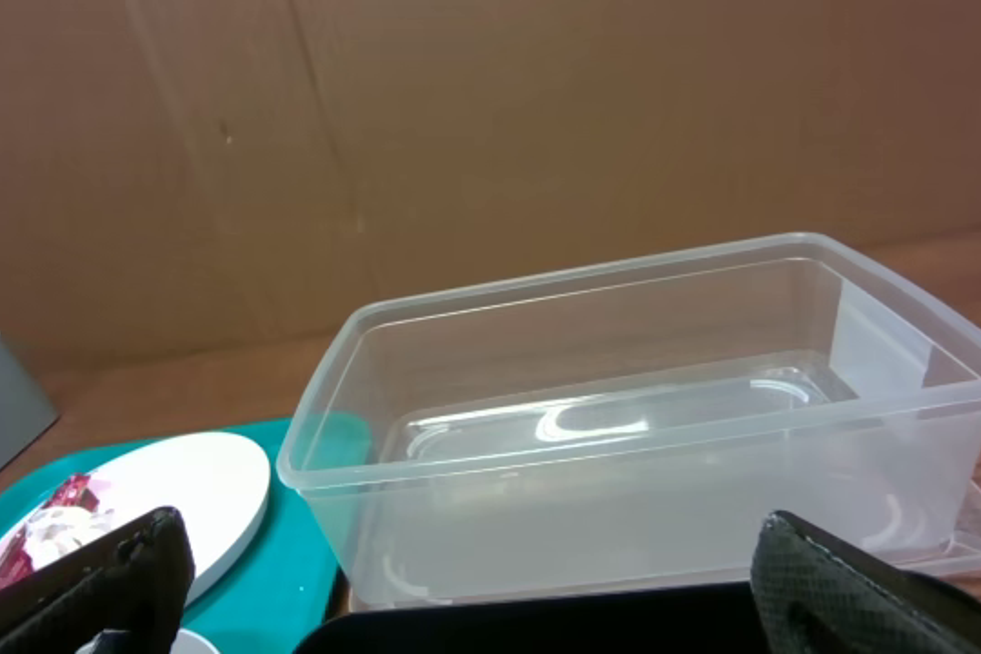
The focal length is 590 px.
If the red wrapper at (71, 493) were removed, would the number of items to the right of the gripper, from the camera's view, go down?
no
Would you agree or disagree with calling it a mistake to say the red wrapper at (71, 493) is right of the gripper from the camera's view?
agree
